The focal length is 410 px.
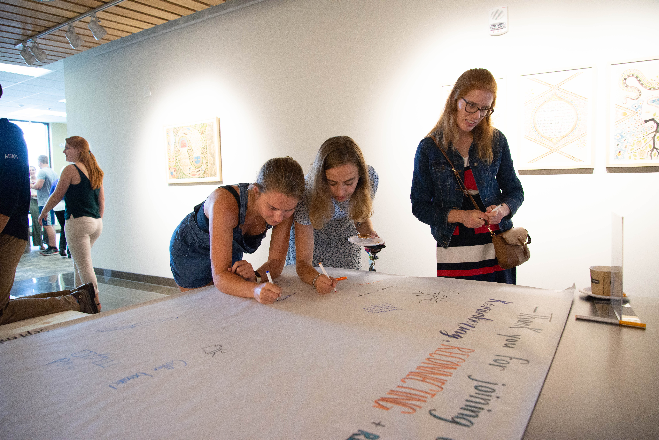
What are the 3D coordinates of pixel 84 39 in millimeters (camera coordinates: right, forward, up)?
(-2969, 4969, 2187)

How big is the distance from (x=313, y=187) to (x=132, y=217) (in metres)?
4.62

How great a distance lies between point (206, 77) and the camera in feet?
15.2

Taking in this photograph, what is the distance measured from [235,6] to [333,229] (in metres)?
3.36

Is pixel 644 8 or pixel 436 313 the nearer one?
pixel 436 313

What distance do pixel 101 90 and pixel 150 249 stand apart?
7.70 feet

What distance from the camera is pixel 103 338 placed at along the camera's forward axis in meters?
1.03

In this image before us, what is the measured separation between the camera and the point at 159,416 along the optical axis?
0.67m

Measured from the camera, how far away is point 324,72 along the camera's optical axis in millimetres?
3789

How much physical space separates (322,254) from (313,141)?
205 centimetres

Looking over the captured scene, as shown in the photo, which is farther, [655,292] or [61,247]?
[61,247]

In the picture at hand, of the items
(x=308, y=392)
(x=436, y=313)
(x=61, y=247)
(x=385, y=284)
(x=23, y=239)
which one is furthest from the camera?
(x=61, y=247)

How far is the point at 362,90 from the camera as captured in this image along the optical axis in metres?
3.58

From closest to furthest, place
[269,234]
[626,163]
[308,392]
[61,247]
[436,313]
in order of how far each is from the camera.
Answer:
[308,392], [436,313], [626,163], [269,234], [61,247]

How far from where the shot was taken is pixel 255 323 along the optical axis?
1133mm

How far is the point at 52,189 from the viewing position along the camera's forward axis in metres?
7.73

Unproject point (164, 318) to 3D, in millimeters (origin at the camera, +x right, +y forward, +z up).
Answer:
(-479, 1188, -287)

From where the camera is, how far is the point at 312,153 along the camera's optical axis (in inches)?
155

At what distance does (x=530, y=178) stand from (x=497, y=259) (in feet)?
4.74

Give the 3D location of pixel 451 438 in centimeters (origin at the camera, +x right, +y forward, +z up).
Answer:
(18, 59, -31)

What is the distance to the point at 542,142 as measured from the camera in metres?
2.81

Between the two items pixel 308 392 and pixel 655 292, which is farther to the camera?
pixel 655 292

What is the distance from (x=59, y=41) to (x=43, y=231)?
178 inches
